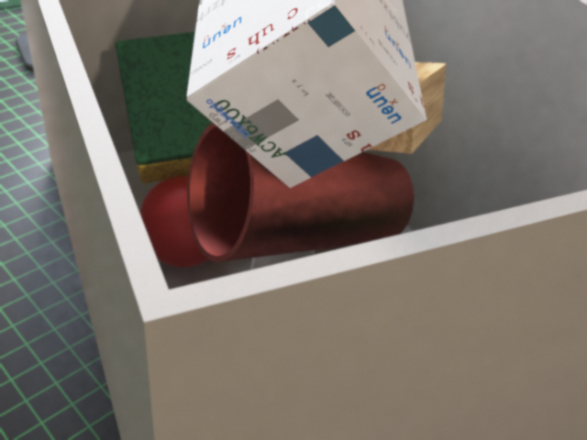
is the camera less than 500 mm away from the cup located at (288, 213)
Yes
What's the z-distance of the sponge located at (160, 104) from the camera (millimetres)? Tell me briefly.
That's 425 mm.
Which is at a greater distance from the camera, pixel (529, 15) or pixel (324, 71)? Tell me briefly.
Pixel (529, 15), I'd say.
